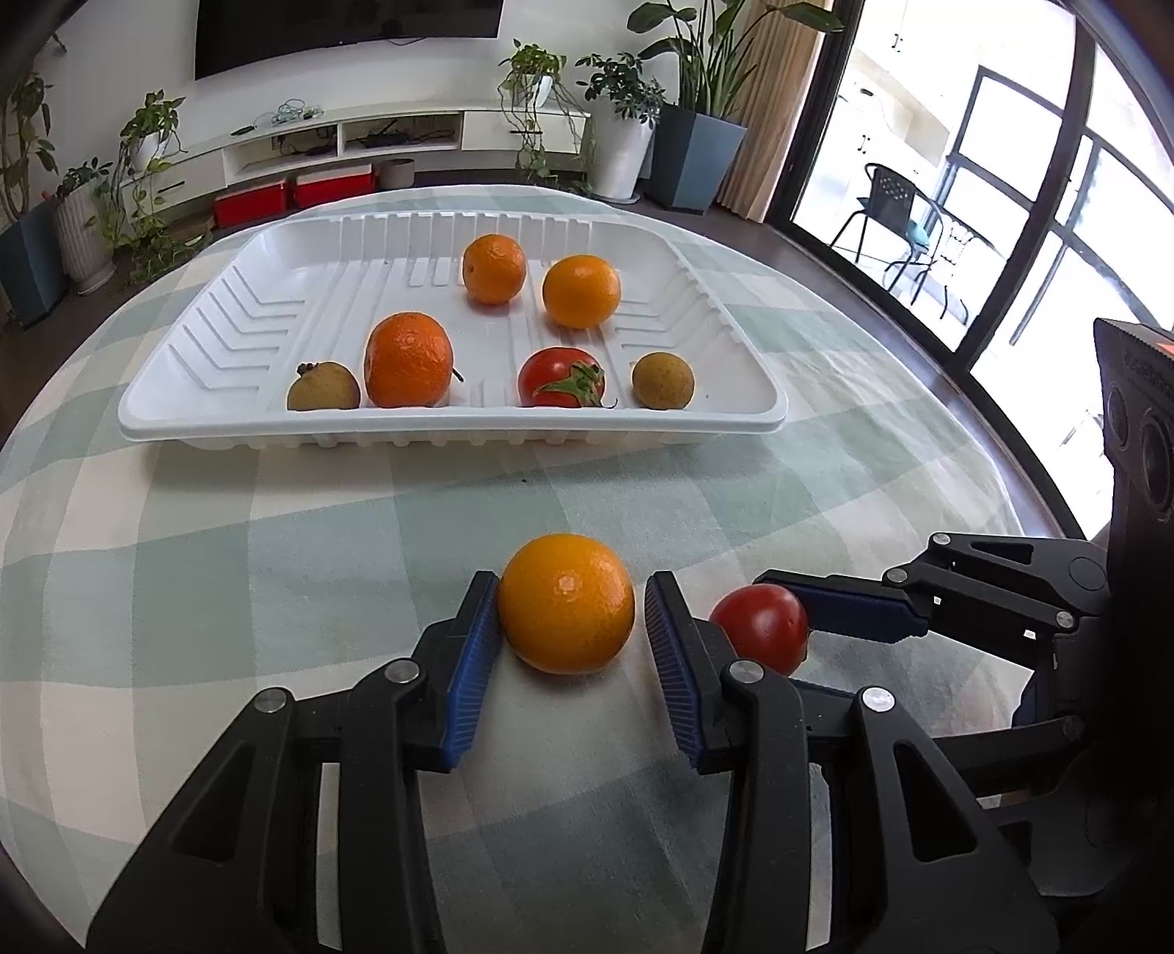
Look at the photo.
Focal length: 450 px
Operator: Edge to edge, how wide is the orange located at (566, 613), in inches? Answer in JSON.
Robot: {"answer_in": 1.4}
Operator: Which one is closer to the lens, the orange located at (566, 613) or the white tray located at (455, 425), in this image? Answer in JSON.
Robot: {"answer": "orange"}
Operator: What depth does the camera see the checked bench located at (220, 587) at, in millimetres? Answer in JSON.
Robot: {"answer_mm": 110}
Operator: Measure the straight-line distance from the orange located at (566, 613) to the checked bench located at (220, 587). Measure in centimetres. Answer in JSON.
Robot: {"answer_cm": 11.2}
